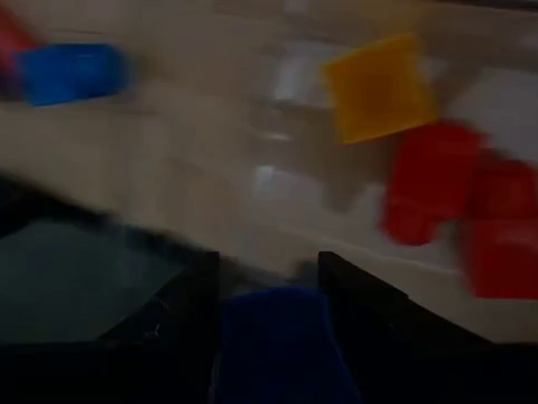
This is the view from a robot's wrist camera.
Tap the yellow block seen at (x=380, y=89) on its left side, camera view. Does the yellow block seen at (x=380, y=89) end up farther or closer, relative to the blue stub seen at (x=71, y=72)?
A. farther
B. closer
A.
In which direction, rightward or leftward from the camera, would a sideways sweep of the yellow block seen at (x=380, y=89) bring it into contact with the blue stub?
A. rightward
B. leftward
B.
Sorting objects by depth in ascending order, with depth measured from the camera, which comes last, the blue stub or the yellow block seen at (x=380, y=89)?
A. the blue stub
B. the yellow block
A.
